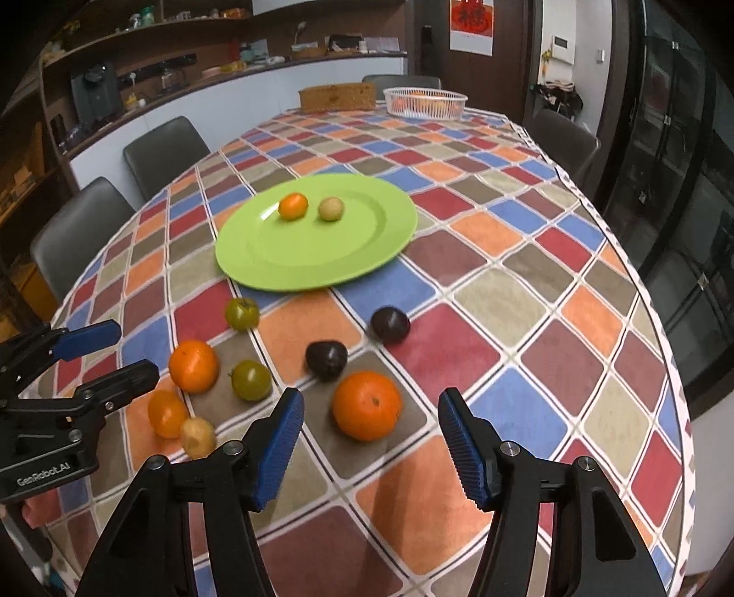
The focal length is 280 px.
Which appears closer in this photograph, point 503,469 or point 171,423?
point 503,469

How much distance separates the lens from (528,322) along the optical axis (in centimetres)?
21.2

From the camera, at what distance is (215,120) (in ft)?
3.341

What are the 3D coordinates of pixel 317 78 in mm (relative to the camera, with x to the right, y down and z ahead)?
(-365, -1605, 1382)

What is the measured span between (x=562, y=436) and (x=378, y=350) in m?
0.150

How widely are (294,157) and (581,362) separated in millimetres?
549

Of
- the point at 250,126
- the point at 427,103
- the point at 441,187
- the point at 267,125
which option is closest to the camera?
the point at 441,187

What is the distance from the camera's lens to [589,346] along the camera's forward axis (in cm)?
19.3

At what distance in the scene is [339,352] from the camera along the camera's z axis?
0.181 metres

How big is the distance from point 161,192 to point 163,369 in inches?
20.20

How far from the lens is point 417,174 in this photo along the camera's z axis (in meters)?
0.384

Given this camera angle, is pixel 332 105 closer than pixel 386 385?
No

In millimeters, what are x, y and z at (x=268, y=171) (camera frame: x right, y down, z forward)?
(-183, -258, 433)

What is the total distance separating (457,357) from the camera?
0.196 metres

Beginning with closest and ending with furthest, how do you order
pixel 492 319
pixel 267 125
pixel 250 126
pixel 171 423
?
1. pixel 171 423
2. pixel 492 319
3. pixel 267 125
4. pixel 250 126

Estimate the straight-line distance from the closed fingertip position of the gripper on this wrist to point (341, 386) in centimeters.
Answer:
3.3

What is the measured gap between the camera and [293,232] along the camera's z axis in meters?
0.291

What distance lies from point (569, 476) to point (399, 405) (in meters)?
0.105

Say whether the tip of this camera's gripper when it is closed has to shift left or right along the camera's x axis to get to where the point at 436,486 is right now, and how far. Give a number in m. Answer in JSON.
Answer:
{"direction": "right", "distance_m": 0.037}

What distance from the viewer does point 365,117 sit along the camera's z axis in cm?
67.1

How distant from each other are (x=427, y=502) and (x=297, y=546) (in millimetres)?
81

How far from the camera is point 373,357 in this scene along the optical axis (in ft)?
0.654

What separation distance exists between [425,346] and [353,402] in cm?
7.8

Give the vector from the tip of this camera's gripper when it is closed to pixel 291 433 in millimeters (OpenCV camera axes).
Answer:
(-31, 8, -31)

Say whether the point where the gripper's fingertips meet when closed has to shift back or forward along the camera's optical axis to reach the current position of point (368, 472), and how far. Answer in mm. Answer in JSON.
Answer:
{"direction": "forward", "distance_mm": 20}

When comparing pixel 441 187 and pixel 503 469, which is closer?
pixel 503 469

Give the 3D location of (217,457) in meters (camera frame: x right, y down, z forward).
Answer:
(-0.045, 0.041, 0.066)
